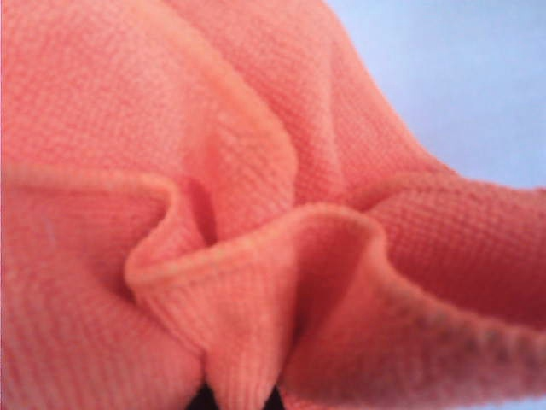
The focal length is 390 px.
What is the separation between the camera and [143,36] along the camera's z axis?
0.281 ft

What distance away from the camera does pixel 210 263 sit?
0.242 feet

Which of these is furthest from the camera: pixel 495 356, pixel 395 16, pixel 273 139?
pixel 395 16

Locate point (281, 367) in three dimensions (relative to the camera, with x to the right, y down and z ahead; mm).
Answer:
(0, 34, 83)

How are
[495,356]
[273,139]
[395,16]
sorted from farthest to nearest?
[395,16] → [273,139] → [495,356]

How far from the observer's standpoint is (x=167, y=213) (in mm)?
84

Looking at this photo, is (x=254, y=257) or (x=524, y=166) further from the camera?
(x=524, y=166)

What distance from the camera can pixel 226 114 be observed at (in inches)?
3.23

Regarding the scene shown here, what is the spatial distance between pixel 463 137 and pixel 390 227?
0.054 meters

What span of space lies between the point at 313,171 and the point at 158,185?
0.120 feet

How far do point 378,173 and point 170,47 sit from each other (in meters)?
0.058

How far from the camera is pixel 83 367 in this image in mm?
64

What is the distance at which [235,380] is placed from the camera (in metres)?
0.078

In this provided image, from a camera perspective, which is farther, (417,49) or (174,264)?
(417,49)

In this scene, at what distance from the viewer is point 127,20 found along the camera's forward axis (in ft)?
0.276

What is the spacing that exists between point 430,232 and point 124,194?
0.215 feet

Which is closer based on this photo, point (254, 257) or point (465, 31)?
point (254, 257)

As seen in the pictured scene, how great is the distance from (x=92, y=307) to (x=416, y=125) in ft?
0.308

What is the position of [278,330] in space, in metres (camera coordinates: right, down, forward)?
(0.000, 0.026, 0.080)

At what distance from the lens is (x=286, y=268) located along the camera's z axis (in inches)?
3.10

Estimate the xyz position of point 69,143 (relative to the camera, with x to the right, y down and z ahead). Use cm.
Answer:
(-4.6, -1.3, 8.4)

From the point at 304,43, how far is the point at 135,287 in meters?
0.065

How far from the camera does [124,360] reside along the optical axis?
6.7 cm
